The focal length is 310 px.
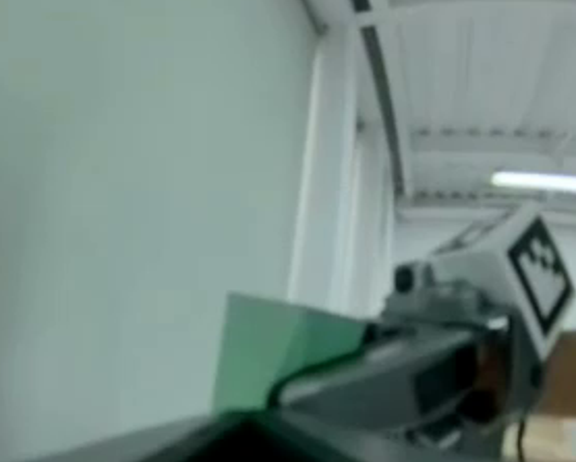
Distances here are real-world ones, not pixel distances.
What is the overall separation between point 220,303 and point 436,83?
247.8 centimetres

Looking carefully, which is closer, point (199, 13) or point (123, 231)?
point (123, 231)

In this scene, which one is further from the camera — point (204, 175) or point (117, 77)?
point (204, 175)

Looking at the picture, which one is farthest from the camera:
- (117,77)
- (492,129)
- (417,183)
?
(417,183)

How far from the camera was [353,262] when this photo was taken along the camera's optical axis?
2.269 metres

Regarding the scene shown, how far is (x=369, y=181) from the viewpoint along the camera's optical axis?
7.899 ft

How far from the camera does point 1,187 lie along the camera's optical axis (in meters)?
0.309

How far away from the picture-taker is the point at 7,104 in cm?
30.9

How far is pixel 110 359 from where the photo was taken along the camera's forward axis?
18.69 inches

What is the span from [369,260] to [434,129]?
1629mm

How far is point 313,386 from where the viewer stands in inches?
4.08

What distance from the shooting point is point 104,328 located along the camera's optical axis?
467 millimetres

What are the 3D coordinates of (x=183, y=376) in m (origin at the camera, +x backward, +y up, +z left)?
(-0.664, -0.345, 0.243)

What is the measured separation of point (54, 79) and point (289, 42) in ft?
3.622

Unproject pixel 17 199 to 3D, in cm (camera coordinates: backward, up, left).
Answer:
(-33.2, 5.0, 36.4)

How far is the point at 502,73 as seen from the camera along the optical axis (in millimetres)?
2066

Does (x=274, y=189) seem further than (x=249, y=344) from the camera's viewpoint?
Yes

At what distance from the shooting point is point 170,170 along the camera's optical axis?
63.2 centimetres

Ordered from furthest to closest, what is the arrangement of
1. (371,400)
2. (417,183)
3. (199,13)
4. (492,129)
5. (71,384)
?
1. (417,183)
2. (492,129)
3. (199,13)
4. (71,384)
5. (371,400)

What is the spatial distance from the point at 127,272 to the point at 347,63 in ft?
4.895

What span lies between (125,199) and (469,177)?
157.18 inches

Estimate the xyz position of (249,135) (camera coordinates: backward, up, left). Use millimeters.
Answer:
(-952, 298, 115)

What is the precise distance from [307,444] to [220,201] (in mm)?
771
